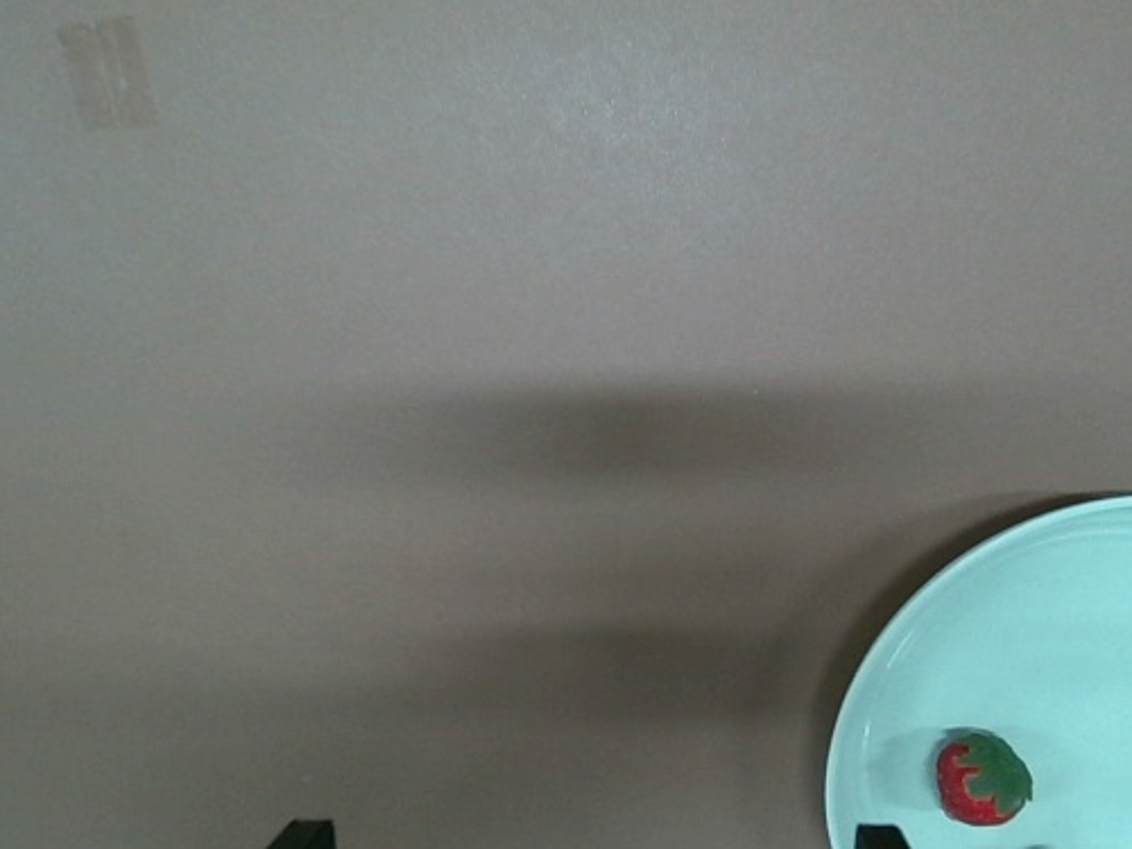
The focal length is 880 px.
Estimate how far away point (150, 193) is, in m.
0.266
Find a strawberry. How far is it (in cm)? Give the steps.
Position in the image: (985, 782)
Endpoints: (938, 778), (1031, 778)
Size in the image = 1031 - 938 = 93 px
Actual size ≈ 3.1 cm
Depth = focal length * actual size / size in the image = 880 * 3.1 / 93 = 29.3 cm
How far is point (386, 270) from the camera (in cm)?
27.3
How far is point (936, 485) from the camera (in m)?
0.295
